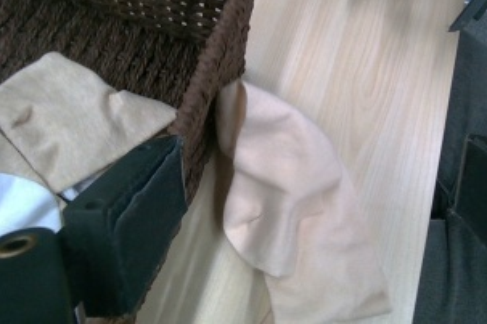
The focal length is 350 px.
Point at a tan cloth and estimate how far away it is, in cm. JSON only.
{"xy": [296, 230], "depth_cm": 24.9}
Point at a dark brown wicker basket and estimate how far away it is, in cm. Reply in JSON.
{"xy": [139, 10], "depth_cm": 24.6}
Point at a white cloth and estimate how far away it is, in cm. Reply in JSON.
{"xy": [0, 204], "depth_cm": 20.1}
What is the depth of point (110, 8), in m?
0.256
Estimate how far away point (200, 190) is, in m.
0.246
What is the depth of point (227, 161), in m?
0.255
